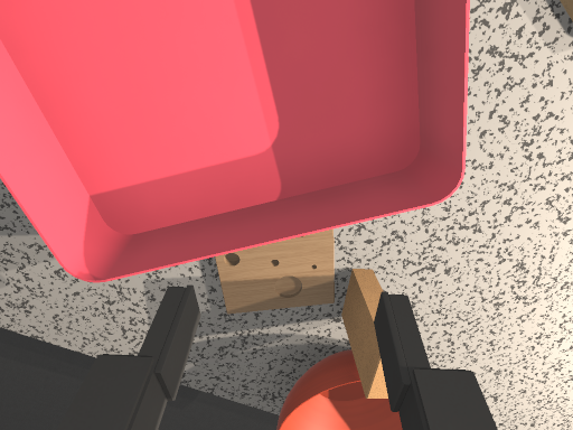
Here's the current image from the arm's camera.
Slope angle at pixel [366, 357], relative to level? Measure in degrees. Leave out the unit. 90
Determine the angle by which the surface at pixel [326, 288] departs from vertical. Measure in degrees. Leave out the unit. 90
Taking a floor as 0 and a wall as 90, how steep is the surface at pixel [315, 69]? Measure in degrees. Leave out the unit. 0
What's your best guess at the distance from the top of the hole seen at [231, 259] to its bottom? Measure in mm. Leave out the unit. 6
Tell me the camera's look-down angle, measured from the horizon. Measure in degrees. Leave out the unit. 62
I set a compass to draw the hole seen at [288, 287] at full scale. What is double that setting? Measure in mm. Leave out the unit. 23
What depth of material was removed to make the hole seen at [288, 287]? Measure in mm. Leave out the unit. 3
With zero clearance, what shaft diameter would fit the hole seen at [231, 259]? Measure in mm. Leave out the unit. 12
